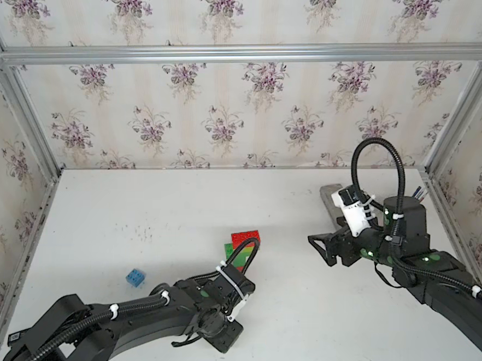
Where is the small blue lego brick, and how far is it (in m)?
(135, 276), 0.970 m
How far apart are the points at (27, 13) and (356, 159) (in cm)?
79.4
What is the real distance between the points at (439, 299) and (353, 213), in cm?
22.0
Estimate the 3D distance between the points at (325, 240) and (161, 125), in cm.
63.5
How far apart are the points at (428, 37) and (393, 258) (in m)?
0.632
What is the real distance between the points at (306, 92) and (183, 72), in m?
0.334
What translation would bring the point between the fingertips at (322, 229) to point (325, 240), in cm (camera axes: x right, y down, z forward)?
-1.5, 1.4, -10.1
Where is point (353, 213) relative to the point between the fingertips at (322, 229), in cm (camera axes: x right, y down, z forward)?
3.5, -3.6, -10.1
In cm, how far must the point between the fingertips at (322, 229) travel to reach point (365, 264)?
12.3
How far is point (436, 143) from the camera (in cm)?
120.7
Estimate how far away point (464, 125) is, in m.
1.112
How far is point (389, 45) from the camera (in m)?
0.973
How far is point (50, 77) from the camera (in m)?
1.024
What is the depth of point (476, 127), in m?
1.082
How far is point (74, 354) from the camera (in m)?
0.445
